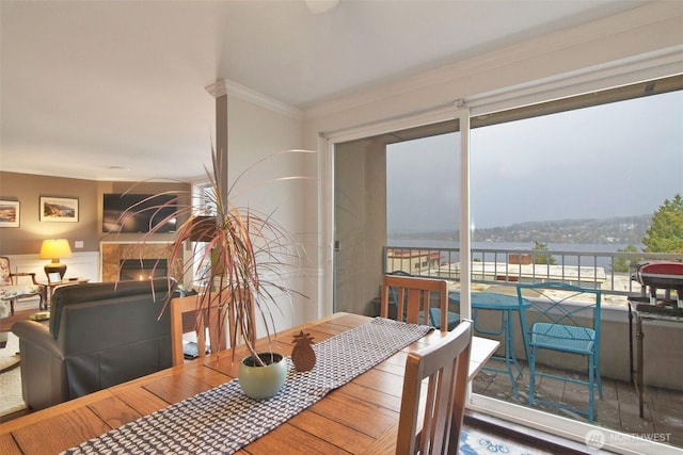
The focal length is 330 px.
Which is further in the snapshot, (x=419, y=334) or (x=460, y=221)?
(x=460, y=221)

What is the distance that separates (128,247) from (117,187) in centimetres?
134

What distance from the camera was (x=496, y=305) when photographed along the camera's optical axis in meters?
2.58

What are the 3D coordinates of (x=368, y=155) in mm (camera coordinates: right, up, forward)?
(249, 663, 3021)

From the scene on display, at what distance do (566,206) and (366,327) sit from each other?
65.9 inches

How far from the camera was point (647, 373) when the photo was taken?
2031 millimetres

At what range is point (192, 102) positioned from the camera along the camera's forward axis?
3.00 m

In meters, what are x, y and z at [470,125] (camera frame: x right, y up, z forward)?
(0.94, 0.75, 2.41)

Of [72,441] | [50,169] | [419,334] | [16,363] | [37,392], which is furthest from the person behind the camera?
[50,169]

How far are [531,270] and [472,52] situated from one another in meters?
1.61

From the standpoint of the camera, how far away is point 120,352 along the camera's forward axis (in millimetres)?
2113

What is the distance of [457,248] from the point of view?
246 cm

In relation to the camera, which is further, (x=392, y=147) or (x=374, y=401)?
(x=392, y=147)

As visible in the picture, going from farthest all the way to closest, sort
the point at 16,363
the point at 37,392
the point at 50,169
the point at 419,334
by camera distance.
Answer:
the point at 50,169, the point at 16,363, the point at 37,392, the point at 419,334

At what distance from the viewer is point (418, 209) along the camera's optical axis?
268 cm

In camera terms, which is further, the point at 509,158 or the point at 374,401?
the point at 509,158

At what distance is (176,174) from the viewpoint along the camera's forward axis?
6527mm

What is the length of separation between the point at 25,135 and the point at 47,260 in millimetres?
3143

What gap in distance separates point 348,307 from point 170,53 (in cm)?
243

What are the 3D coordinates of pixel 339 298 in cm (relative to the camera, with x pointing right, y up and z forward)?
(-2, -69, 318)

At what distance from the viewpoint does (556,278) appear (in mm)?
2395

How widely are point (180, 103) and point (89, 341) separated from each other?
6.86ft

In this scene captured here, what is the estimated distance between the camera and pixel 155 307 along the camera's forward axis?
88.0 inches
